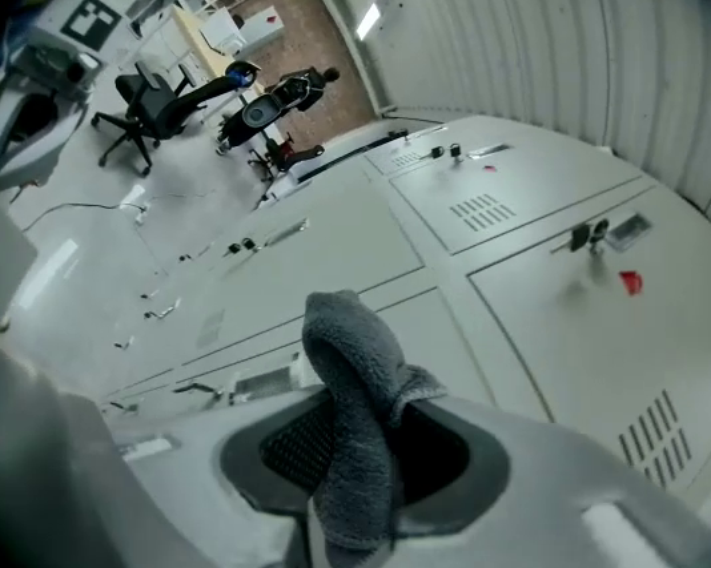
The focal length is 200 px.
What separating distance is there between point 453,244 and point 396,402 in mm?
184

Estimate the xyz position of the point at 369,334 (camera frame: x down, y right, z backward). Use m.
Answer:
(0.023, 0.006, -0.090)

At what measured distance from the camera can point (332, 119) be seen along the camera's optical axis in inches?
148.52

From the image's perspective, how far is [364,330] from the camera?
0.091 metres

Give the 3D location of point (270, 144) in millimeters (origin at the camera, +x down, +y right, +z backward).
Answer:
(-2482, -1533, -3055)

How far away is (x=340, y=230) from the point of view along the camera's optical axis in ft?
1.051

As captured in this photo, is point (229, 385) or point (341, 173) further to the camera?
point (341, 173)

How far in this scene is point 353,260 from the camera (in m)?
0.258

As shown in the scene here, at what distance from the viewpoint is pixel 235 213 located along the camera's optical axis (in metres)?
2.160

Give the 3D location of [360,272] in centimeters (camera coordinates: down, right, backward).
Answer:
(-1.4, 0.5, -23.8)

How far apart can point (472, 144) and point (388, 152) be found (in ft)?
0.776

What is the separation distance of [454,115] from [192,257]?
3.205 m

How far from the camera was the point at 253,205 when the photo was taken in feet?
8.647

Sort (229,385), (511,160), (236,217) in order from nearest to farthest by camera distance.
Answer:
(229,385) < (511,160) < (236,217)

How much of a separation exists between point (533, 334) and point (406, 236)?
177 mm

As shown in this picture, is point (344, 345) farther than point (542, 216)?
No

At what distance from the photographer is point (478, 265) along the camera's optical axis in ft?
0.575

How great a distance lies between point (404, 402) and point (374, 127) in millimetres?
4773

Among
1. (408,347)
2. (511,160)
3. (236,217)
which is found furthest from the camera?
(236,217)

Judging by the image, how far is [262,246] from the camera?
1.371 feet

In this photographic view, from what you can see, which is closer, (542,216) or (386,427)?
(386,427)

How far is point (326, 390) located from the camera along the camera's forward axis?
94 millimetres

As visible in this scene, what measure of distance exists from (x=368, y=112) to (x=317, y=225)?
5130 mm
